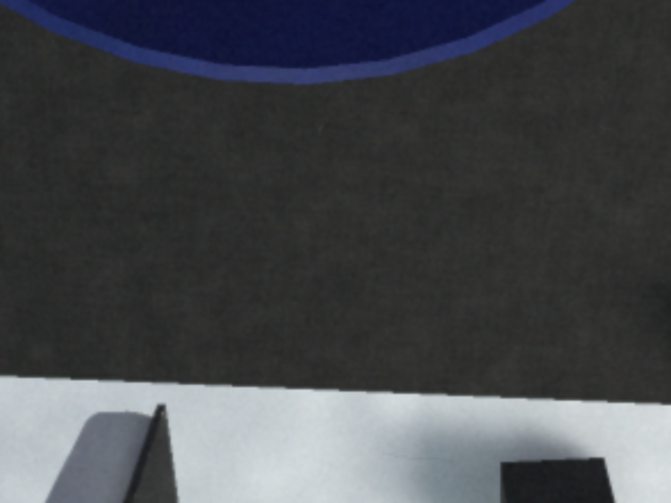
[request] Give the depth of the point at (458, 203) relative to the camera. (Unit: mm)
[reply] Approximately 273mm
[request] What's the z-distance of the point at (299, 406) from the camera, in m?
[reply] Approximately 0.311m
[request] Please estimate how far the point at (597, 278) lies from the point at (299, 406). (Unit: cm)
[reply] Approximately 8.9cm
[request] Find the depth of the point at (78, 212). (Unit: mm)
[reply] Approximately 279mm
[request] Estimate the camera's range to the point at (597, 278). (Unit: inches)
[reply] Approximately 11.2in
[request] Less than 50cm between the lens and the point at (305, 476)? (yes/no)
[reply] Yes
